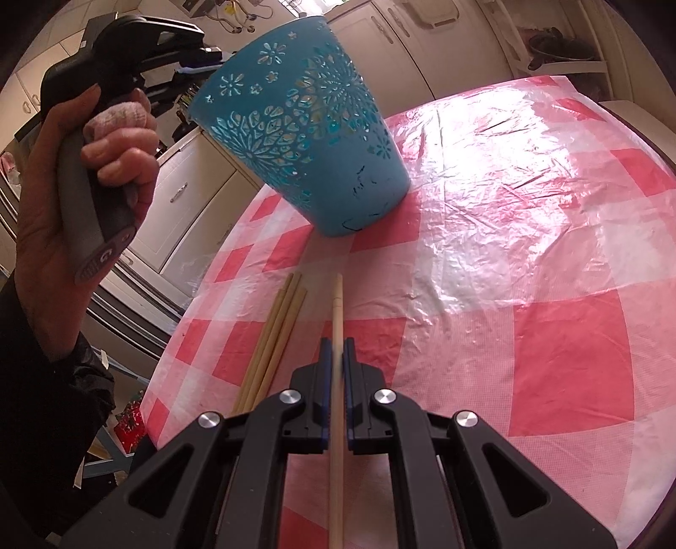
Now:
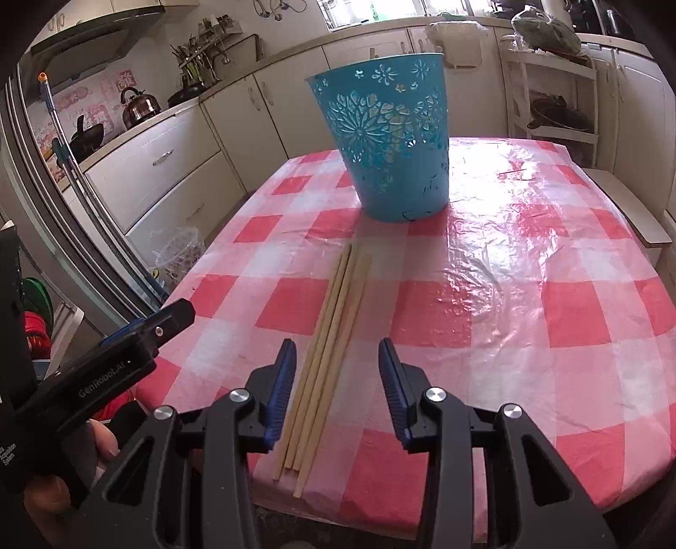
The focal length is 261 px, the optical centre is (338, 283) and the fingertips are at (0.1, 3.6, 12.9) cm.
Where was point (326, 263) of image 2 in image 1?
[269, 301]
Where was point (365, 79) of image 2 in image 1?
[217, 101]
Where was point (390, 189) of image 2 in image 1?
[314, 203]
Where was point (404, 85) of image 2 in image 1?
[259, 83]
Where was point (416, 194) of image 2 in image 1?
[347, 199]
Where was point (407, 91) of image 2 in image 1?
[267, 87]
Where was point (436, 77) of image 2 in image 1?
[304, 51]
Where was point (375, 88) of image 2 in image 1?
[231, 103]
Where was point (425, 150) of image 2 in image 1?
[330, 145]
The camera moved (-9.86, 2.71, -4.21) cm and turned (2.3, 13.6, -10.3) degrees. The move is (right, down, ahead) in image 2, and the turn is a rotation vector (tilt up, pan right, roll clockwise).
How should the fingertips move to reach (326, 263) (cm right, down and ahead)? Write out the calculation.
In image 1: (269, 301)
Lens distortion: small
Without the rotation = (269, 301) rotated by (-2.3, -13.6, 10.3) degrees = (193, 294)
Parallax in x = 193 − 326 = -133 px
Pixels from centre = 193 − 338 = -145 px
Depth = (focal length × move right − pixels from centre × move ahead) / parallax = (261 × (-9.86) − (-145) × (-4.21)) / (-133) = (-2573.46 − 610.45) / (-133) = -3183.91 / (-133) = 23.9 cm
Right of the camera = (x − centre x) × depth / focal length = (326 − 338) × 23.9 / 261 = -1.1 cm
Down from the camera = (y − centre y) × depth / focal length = (263 − 283) × 23.9 / 261 = -1.8 cm
Offset = (right, down, depth) − fingertips = (-1.1, -1.8, 23.9) − (0.1, 3.6, 12.9) = (-1.2, -5.4, 11.0) cm
Between the fingers? no
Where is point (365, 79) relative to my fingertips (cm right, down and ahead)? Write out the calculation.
In image 1: (217, 101)
Lens distortion: too large to triangulate
Depth by eye ≈ 14.6 cm
Right of the camera ≈ 2.0 cm
Down from the camera ≈ -14.8 cm
Offset = (right, down, depth) − fingertips = (2.0, -14.8, 14.6) − (0.1, 3.6, 12.9) = (1.9, -18.4, 1.7) cm
Between the fingers? no
